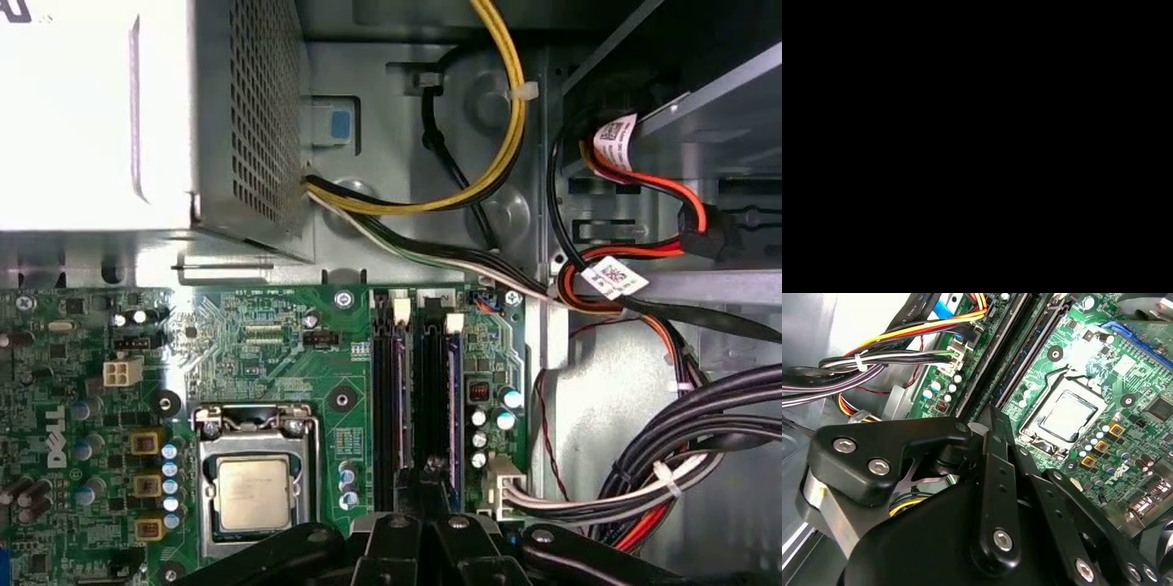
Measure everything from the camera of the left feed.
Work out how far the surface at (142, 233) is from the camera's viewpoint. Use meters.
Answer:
About 0.071 m.
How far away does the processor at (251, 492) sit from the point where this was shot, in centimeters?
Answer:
About 20.2 cm.
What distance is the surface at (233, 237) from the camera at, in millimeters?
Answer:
About 86 mm.
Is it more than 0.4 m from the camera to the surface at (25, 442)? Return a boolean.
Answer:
False
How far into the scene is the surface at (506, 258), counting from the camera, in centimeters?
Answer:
About 22.0 cm.
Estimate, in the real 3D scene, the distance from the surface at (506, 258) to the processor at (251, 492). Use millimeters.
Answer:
About 151 mm.
